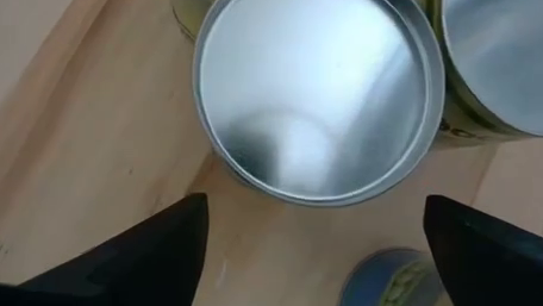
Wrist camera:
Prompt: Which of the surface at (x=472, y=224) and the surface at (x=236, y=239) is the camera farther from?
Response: The surface at (x=236, y=239)

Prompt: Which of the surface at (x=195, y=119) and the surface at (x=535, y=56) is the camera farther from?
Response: The surface at (x=195, y=119)

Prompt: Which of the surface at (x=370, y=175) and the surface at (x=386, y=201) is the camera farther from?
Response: The surface at (x=386, y=201)

